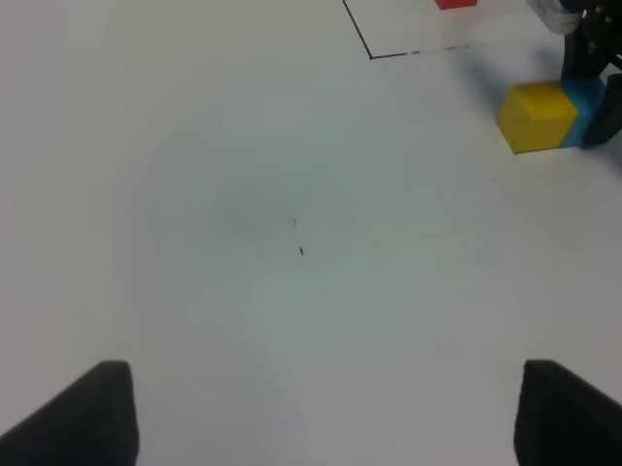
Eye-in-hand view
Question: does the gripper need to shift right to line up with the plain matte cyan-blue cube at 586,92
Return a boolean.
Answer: True

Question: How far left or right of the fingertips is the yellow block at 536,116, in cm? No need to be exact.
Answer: Right: 16 cm

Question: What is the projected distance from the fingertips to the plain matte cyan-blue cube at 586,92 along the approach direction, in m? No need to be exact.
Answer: 0.36 m

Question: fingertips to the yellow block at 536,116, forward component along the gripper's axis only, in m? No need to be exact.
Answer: 0.34 m

